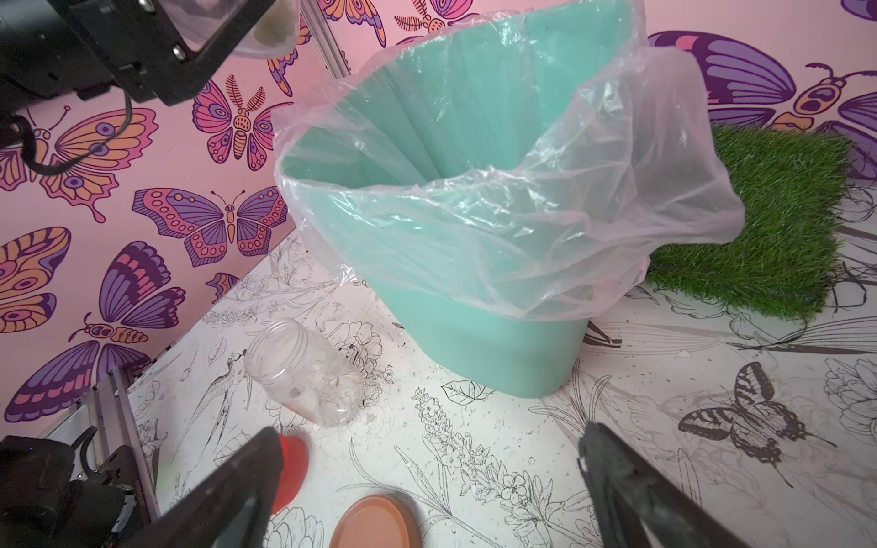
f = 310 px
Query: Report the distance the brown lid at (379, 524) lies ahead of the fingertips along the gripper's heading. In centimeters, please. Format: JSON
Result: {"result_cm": 8.9}
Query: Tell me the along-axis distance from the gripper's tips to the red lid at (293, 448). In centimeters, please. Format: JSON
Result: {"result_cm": 16.3}
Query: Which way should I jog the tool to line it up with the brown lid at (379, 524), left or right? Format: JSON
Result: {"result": "left"}
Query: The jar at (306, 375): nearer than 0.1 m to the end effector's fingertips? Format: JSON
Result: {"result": false}
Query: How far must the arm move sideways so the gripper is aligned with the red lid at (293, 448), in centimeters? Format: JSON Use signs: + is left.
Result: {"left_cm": 15.6}
